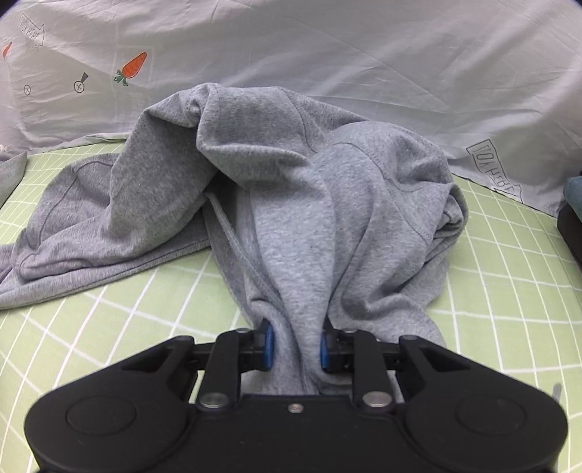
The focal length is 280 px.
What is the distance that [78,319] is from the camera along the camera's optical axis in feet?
0.52

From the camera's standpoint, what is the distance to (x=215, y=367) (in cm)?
6.6

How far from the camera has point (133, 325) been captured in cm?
16.0

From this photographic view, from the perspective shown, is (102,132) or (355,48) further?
(102,132)

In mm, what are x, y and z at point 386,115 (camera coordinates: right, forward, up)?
(126, 331, 164)

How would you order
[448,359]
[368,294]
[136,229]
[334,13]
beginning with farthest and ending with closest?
[334,13], [136,229], [368,294], [448,359]

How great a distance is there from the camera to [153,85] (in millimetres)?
358

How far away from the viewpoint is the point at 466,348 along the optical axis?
149 mm

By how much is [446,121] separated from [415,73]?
7.7 cm

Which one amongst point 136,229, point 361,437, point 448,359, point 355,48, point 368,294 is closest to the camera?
point 361,437

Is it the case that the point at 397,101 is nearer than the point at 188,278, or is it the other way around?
the point at 188,278

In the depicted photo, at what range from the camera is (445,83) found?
0.27 m

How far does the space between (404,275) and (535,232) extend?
0.872 ft

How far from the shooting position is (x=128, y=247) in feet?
0.57

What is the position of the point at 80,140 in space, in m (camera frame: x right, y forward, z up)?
(-0.420, 0.408, 0.197)

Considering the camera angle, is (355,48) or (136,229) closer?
(136,229)

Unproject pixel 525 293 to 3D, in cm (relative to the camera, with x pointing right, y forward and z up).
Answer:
(21.0, 17.9, -4.8)

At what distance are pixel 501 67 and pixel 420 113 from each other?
13.5cm

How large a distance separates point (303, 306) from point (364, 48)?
1.085 ft

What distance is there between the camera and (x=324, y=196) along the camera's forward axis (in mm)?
120

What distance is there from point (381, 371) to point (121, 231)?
0.588 ft

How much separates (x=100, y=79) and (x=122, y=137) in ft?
0.41

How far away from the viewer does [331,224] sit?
11.6 centimetres
